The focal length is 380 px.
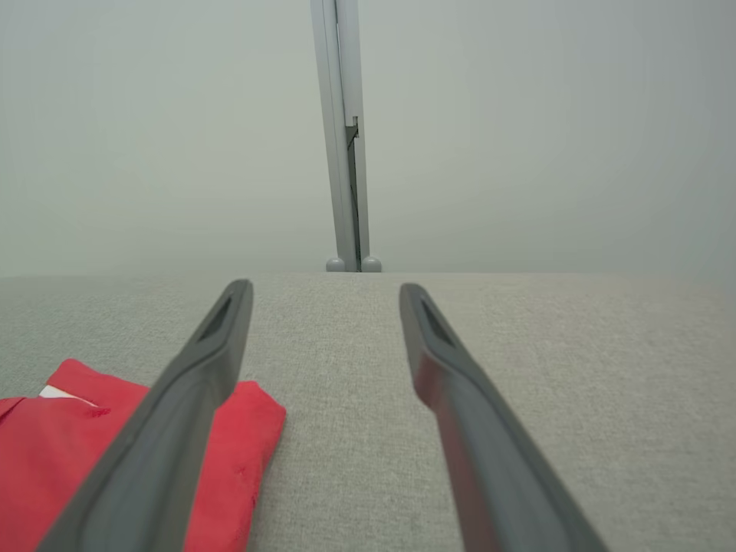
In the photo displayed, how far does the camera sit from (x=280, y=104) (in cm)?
60.8

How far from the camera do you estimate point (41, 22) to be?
1.874 ft

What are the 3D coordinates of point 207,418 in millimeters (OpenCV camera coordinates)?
(-32, 29, 72)

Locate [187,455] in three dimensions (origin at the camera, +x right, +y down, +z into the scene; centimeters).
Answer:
(-3.1, 3.1, 6.2)

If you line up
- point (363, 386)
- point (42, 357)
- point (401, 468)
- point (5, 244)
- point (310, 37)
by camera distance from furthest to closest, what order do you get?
point (5, 244) → point (310, 37) → point (42, 357) → point (363, 386) → point (401, 468)

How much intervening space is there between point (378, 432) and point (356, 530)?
5.8 centimetres

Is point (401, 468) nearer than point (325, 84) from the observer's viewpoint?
Yes

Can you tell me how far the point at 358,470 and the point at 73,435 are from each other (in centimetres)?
16.6

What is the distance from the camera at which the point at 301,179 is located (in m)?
0.667

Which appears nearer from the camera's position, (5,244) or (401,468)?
(401,468)

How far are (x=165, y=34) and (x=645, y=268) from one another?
35.15 inches

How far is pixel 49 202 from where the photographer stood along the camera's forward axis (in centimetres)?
74.8

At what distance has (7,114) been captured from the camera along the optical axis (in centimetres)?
65.7

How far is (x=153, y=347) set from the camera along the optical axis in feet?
1.019

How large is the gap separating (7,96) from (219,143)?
452 mm

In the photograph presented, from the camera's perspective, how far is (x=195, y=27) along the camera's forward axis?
562 mm

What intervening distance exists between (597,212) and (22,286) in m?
0.880

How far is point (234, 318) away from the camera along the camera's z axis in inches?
3.45

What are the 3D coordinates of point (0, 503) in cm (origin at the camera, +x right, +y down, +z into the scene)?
(-18.1, 11.3, 16.0)

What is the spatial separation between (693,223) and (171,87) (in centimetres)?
88.9

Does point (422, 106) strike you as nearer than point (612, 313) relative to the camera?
No

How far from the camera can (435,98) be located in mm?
583

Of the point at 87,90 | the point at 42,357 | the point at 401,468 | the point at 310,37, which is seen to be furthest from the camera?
the point at 87,90
